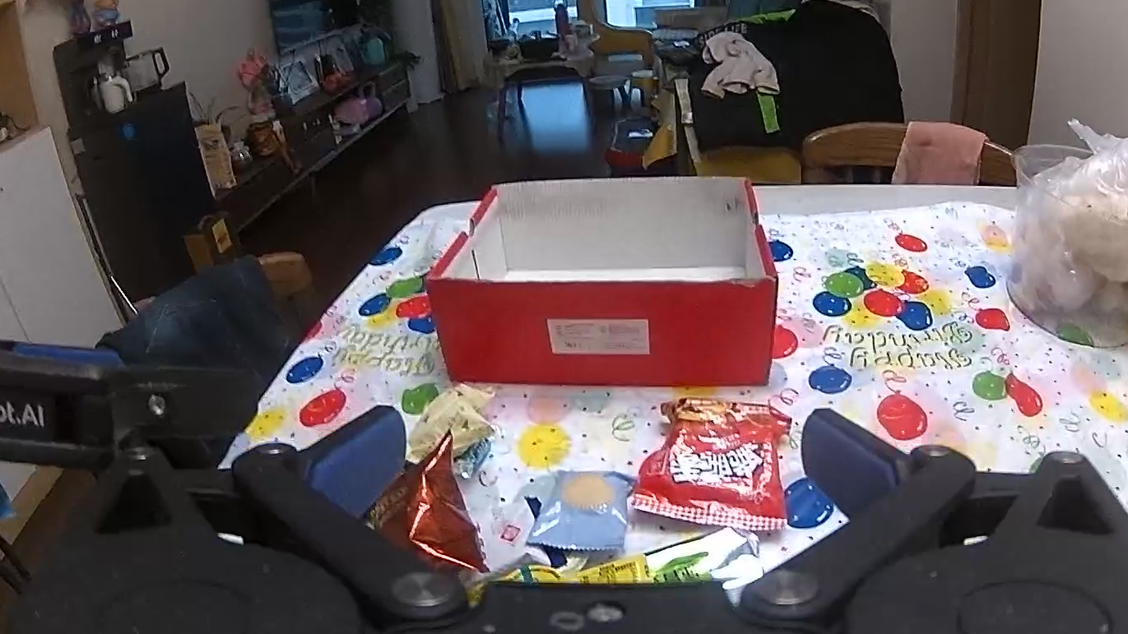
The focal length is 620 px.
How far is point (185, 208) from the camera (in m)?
2.067
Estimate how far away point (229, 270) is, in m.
0.708
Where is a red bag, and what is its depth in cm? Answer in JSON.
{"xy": [712, 472], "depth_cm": 39.3}
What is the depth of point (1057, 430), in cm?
39.3
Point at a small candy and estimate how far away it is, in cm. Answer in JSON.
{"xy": [585, 513], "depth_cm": 37.3}
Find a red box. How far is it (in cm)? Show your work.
Position in the image: (567, 283)
Endpoints: (427, 282), (776, 282)
Apparent size = 776 - 427 = 349 px
Actual size: about 27.3 cm
Depth = focal length * actual size / apparent size = 620 * 27.3 / 349 = 48.5 cm
